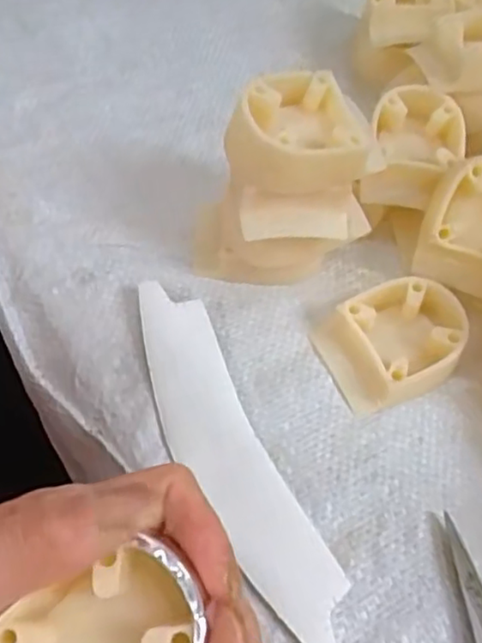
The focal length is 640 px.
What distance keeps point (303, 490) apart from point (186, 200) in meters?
0.15

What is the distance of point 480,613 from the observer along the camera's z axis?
23.3 centimetres

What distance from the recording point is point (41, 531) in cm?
15.1

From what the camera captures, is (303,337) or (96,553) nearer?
(96,553)

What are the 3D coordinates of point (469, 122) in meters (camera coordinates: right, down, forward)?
(0.122, -0.106, 0.337)

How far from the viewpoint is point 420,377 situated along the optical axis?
0.884 feet

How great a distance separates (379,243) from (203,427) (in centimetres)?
13.2

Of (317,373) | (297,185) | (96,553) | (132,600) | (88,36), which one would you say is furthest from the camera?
(88,36)

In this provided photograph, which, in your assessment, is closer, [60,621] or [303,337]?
[60,621]

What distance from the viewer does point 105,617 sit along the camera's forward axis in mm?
176

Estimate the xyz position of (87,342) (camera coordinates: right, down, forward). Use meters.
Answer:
(-0.067, 0.009, 0.282)

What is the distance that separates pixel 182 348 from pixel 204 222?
0.07m

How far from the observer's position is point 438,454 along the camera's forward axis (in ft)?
0.89

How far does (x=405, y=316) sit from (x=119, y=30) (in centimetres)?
24.6

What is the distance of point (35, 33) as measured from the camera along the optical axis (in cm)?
37.2

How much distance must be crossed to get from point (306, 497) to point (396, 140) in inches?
7.10

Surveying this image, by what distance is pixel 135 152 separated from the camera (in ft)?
1.14

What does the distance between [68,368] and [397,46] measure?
0.815ft

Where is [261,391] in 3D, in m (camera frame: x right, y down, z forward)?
(0.009, 0.030, 0.278)

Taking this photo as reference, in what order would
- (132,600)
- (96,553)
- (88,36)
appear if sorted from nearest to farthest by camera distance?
(96,553), (132,600), (88,36)

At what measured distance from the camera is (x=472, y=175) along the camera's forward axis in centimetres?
28.0

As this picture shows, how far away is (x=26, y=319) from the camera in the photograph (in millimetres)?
298

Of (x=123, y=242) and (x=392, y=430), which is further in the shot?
(x=123, y=242)
